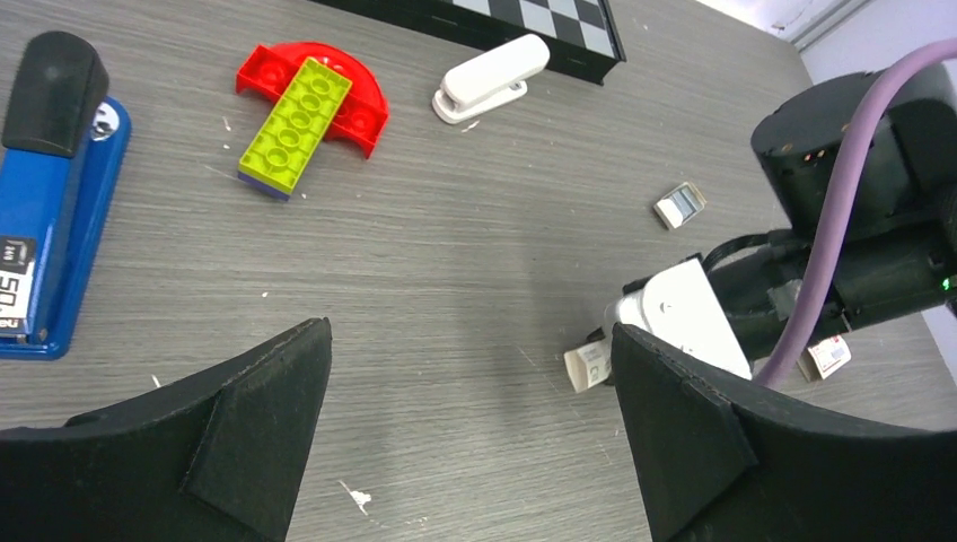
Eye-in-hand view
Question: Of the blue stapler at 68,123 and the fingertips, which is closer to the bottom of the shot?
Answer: The fingertips are closer to the bottom edge than the blue stapler at 68,123.

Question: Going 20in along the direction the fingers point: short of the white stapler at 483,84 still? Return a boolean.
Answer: false

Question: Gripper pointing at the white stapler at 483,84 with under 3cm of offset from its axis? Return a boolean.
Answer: false

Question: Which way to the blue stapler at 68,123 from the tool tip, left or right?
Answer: Left, judging by the image.

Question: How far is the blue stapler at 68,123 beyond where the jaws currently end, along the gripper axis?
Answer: That'd be 11.1cm.

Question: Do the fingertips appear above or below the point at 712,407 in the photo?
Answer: The fingertips appear above the point at 712,407 in the photo.

